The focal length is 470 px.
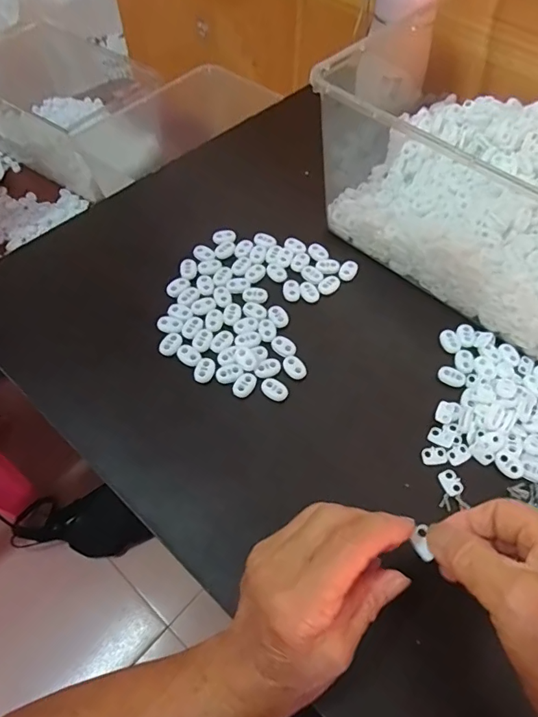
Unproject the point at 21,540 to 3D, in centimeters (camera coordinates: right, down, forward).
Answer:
(-52.8, 38.9, 98.6)

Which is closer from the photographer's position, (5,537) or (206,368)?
(206,368)

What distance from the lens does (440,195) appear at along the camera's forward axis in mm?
464

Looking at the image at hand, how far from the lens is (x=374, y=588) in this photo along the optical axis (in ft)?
0.797

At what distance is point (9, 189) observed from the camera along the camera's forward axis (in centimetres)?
85.0

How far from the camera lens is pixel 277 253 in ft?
1.519

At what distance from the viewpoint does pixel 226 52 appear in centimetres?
84.3

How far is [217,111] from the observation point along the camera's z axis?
88.5cm

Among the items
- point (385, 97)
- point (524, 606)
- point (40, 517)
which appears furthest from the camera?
point (40, 517)

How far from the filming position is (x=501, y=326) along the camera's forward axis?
0.401 metres

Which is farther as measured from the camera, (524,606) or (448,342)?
(448,342)

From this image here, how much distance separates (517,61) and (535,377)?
38.3 centimetres

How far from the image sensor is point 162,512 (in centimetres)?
32.4

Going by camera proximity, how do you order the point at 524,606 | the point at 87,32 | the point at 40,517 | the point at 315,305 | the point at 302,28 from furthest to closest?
the point at 87,32
the point at 40,517
the point at 302,28
the point at 315,305
the point at 524,606

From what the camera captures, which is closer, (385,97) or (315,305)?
(315,305)

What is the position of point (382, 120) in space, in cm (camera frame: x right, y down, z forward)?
(8.3, -17.2, 35.3)

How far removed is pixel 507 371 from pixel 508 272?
87mm

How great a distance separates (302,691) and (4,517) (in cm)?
102.6

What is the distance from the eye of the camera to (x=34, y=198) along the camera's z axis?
843 millimetres

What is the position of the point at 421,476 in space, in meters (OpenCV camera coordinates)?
(0.114, 0.088, 0.343)

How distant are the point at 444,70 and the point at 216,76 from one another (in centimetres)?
42.8

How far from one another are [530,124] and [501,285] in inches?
6.97

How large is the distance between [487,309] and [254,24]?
65.6 centimetres
